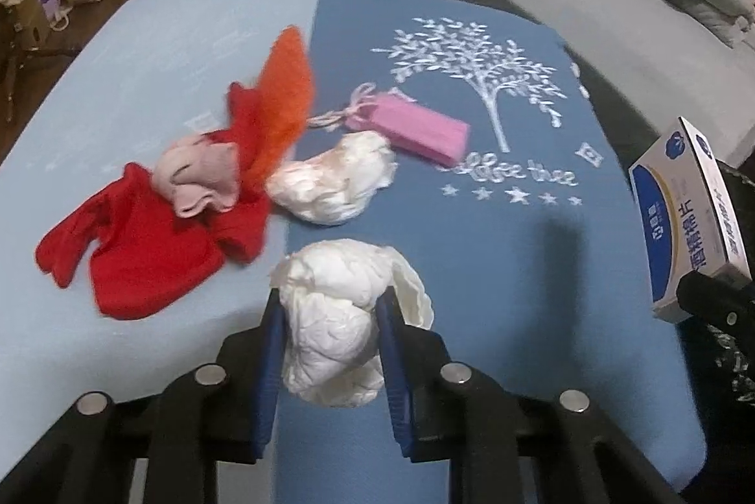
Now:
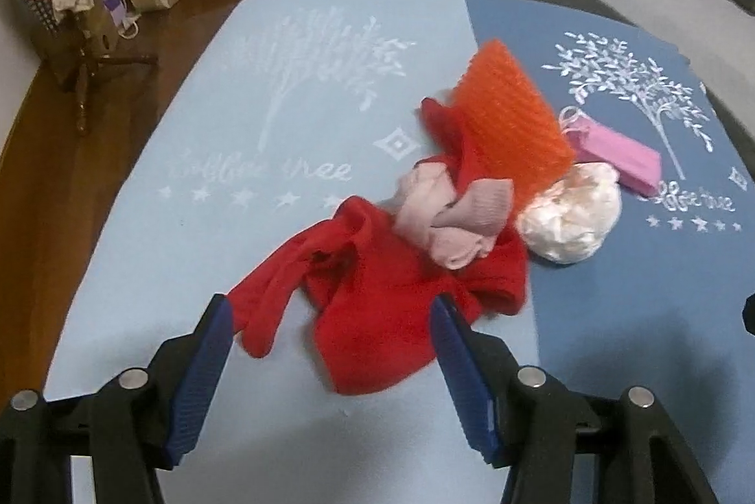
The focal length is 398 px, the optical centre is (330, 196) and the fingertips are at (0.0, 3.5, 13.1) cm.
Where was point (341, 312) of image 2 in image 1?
[111, 251]
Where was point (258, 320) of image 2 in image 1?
[57, 258]
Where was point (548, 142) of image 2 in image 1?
[287, 111]
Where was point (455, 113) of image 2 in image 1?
[251, 94]
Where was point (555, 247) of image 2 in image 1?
[306, 207]
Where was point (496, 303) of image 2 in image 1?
[234, 253]
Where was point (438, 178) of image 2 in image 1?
[192, 145]
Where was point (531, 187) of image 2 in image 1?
[270, 152]
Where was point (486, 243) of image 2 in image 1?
[220, 198]
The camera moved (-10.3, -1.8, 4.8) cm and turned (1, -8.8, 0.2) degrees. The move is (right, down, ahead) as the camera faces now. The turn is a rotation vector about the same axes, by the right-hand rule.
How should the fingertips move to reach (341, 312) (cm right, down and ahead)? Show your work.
Same point in image 1: (111, 251)
Lens distortion: too large to triangulate
Depth ≈ 18.1 cm
Right of the camera = (x − centre x) × depth / focal length = (341 − 330) × 18.1 / 398 = 0.5 cm
Down from the camera = (y − centre y) × depth / focal length = (312 − 196) × 18.1 / 398 = 5.3 cm
Offset = (right, down, depth) − fingertips = (0.5, 5.3, 18.1) − (0.0, 3.5, 13.1) = (0.5, 1.8, 5.0) cm
Between the fingers? no
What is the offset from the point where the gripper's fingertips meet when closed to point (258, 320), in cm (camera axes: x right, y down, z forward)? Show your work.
Same point in image 1: (57, 258)
Lens distortion: too large to triangulate
Depth ≈ 18.4 cm
Right of the camera ≈ -3.5 cm
Down from the camera ≈ 6.0 cm
Offset = (right, down, depth) − fingertips = (-3.5, 6.0, 18.4) − (0.0, 3.5, 13.1) = (-3.5, 2.5, 5.3) cm
Between the fingers? no
